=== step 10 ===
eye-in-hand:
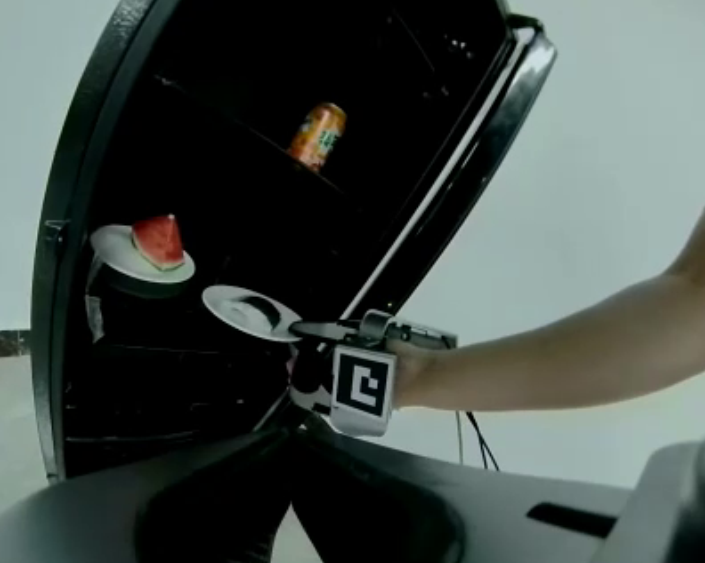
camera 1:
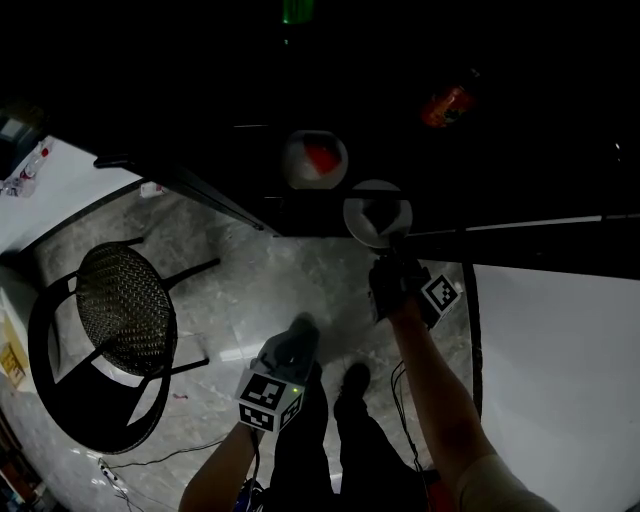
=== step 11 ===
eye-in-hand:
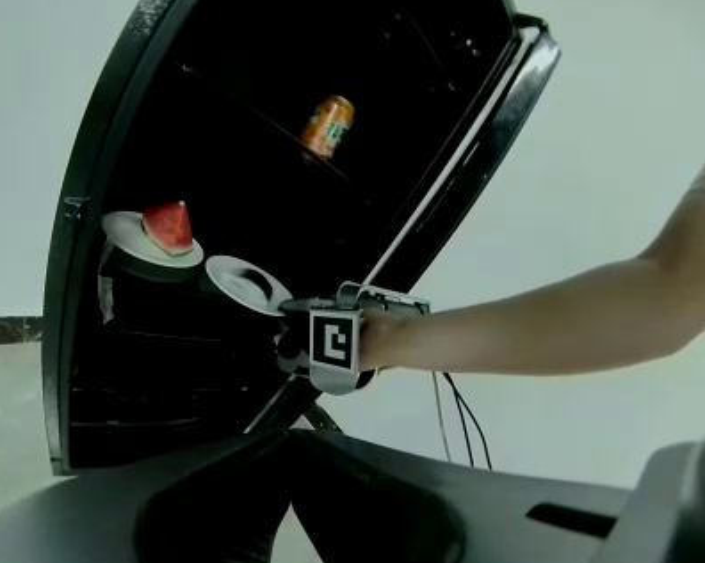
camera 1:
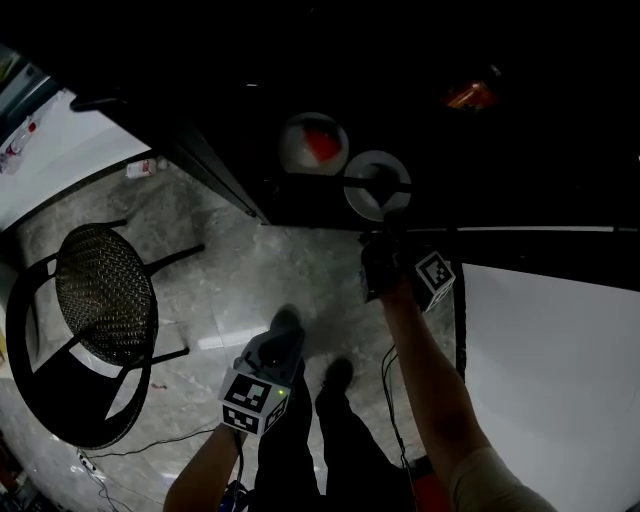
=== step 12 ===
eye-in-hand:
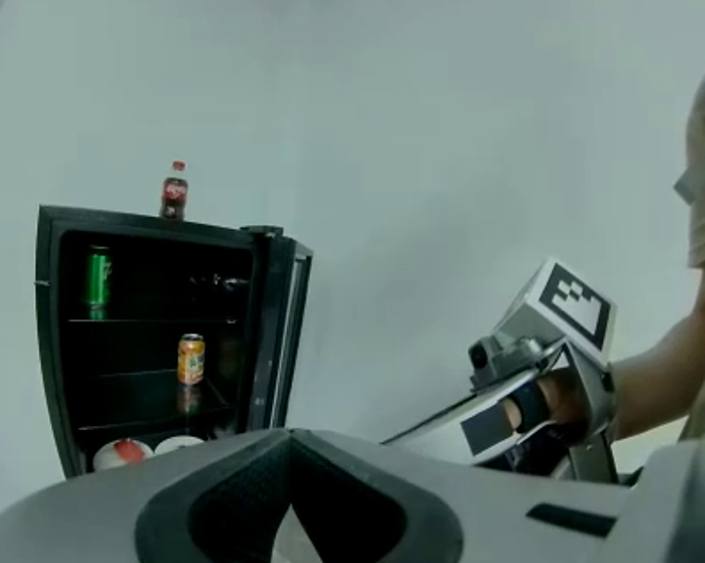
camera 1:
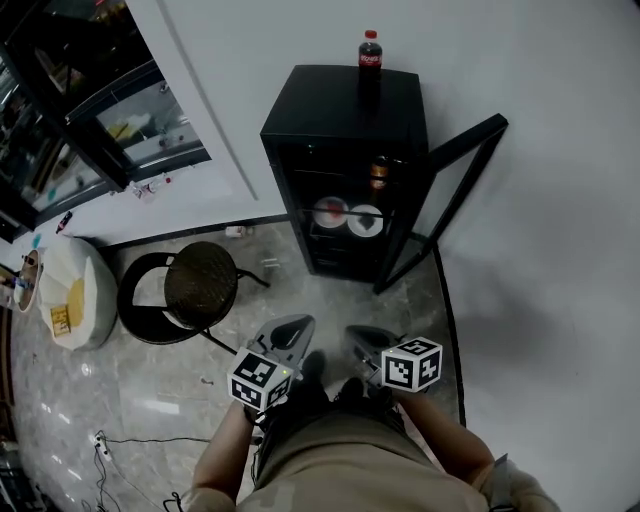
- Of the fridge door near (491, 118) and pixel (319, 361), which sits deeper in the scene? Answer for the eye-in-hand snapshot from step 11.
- the fridge door near (491, 118)
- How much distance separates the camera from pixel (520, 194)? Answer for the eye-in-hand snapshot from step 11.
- 63.8 cm
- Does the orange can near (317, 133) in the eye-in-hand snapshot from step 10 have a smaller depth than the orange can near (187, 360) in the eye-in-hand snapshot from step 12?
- yes
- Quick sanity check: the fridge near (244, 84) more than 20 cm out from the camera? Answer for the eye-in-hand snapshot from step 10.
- yes
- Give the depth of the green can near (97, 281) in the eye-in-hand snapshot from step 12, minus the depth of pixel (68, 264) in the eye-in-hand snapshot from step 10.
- 21.3 cm
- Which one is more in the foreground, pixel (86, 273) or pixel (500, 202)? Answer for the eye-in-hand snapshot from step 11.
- pixel (86, 273)
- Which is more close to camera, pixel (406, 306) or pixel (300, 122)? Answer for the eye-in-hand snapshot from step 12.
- pixel (406, 306)
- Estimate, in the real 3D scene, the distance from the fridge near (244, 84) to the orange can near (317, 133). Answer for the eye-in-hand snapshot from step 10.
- 13.6 cm
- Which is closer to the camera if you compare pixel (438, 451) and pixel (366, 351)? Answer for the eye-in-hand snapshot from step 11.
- pixel (366, 351)
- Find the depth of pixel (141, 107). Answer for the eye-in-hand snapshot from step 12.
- 49.4 cm
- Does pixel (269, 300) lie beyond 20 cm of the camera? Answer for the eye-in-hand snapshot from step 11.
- yes
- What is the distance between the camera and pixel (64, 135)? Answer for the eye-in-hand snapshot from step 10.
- 9.6 cm
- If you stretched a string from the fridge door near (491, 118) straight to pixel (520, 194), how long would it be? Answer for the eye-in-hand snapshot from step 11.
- 38.3 cm
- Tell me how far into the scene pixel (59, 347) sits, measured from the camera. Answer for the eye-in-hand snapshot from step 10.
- 14.5 cm
